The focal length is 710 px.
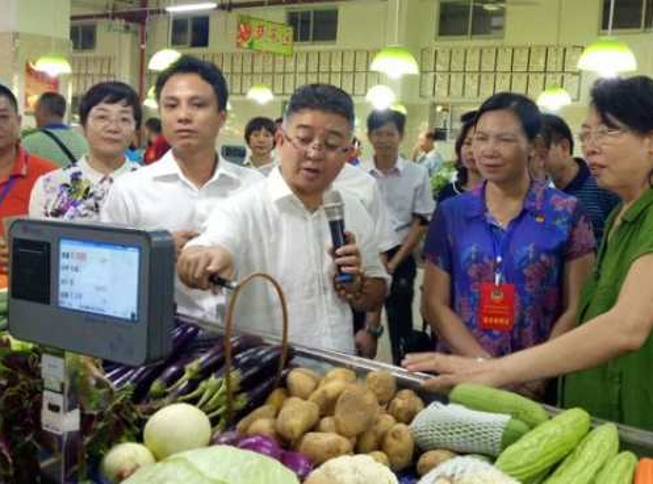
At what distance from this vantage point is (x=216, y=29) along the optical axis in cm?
1632

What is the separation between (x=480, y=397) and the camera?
160 cm

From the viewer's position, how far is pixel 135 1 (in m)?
16.9

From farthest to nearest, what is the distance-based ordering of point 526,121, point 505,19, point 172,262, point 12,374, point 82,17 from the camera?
point 82,17
point 505,19
point 526,121
point 12,374
point 172,262

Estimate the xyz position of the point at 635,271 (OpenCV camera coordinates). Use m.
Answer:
(0.79, 0.08, 1.76)

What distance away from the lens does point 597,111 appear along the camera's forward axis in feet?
6.34

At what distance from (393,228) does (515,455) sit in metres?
3.80

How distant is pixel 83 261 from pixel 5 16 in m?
9.73

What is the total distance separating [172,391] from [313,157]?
0.82 meters

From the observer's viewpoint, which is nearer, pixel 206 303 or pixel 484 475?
pixel 484 475

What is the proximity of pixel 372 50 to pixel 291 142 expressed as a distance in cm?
1245

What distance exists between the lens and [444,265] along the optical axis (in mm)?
2615

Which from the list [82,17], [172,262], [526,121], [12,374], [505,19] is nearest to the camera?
[172,262]

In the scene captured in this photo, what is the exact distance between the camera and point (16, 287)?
4.15 feet

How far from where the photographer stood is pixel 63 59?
9.43 m

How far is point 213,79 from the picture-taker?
272cm

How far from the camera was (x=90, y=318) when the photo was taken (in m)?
1.18

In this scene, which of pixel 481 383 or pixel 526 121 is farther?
pixel 526 121

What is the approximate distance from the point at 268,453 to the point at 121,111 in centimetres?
237

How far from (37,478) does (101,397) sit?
18 centimetres

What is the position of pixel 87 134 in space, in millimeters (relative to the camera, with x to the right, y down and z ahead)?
(-1123, -510, 3443)

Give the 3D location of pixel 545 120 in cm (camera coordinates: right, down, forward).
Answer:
(126, -70, 398)

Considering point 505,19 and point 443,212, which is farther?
point 505,19
